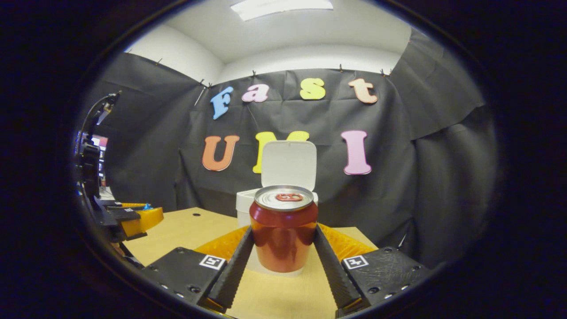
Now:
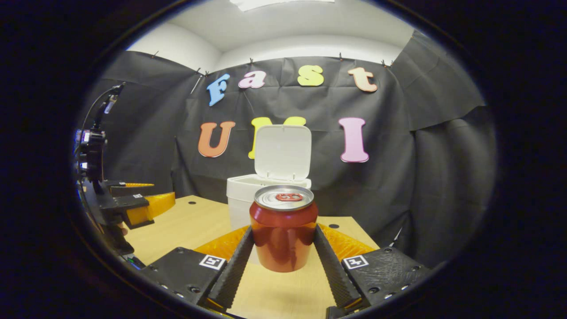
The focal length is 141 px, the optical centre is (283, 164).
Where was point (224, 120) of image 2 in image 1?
[228, 134]
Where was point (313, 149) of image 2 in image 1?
[318, 163]
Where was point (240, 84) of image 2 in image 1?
[243, 97]
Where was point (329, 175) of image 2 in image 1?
[334, 187]
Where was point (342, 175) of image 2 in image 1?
[346, 187]
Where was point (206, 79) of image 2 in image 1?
[210, 91]
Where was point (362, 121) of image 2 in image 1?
[364, 133]
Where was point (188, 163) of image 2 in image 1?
[192, 176]
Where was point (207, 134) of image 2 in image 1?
[211, 147]
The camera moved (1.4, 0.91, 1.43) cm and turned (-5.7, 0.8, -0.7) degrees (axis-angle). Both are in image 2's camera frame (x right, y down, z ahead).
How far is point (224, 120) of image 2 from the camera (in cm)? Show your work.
In image 1: (228, 134)
Lens distortion: too large to triangulate
Depth ~ 92.5 cm
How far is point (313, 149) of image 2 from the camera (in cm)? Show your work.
In image 1: (318, 163)
Lens distortion: small
Corrected for the turn = (318, 163) rotated by (5.7, -0.8, 0.7) degrees = (316, 149)
Shift in x = 316 - 313 = 3 px, too small to triangulate
Depth ~ 79.1 cm
